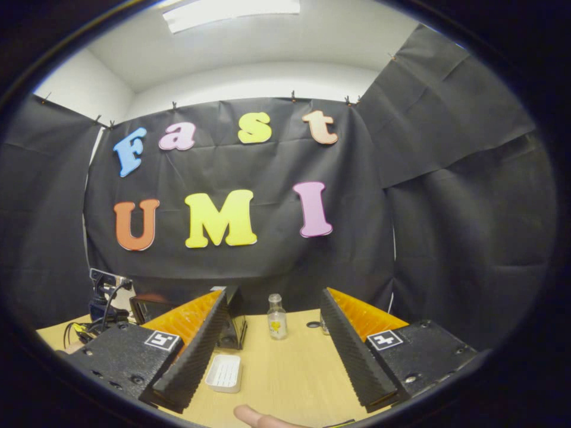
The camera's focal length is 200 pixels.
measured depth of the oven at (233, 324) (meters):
0.457
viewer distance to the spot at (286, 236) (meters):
0.921
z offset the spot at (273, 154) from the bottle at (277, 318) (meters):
0.461
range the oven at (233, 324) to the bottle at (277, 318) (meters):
0.153
